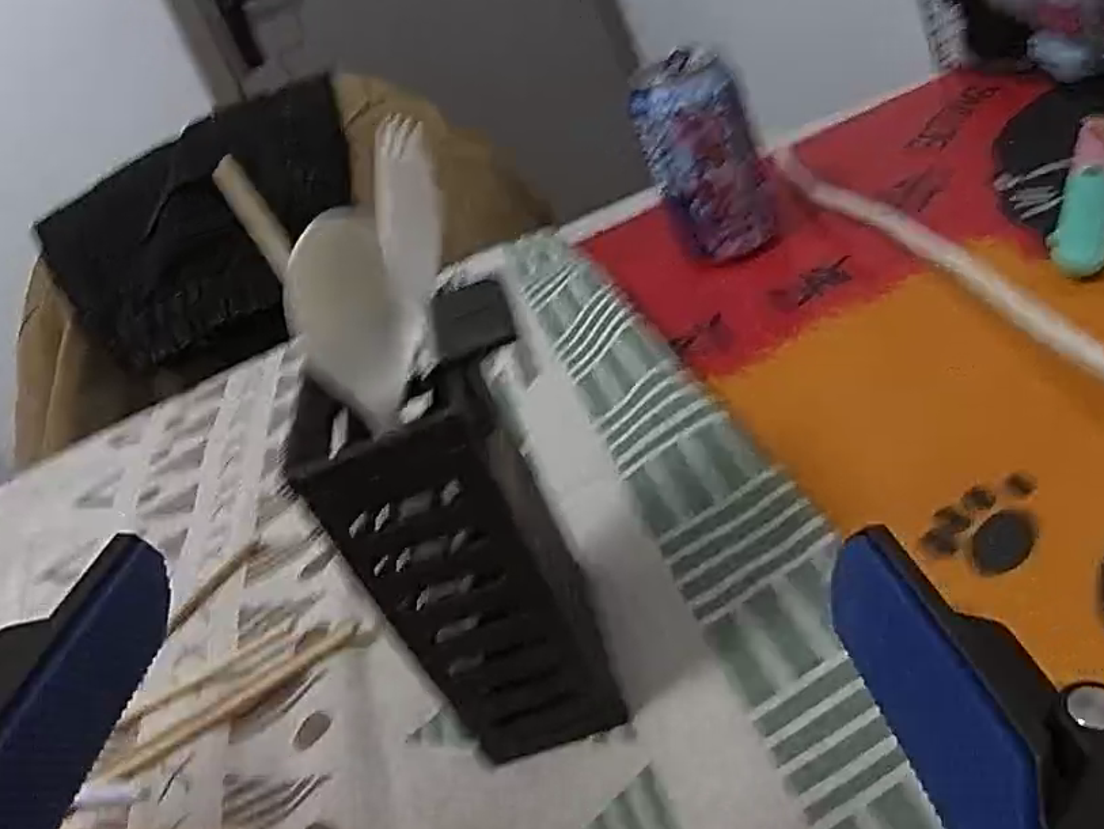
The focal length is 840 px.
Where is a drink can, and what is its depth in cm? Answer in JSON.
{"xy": [686, 102], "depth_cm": 42.7}
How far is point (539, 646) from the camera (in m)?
0.21
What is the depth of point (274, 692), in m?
0.28
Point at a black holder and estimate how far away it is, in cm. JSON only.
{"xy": [437, 514], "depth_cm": 18.8}
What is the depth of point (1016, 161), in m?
0.43
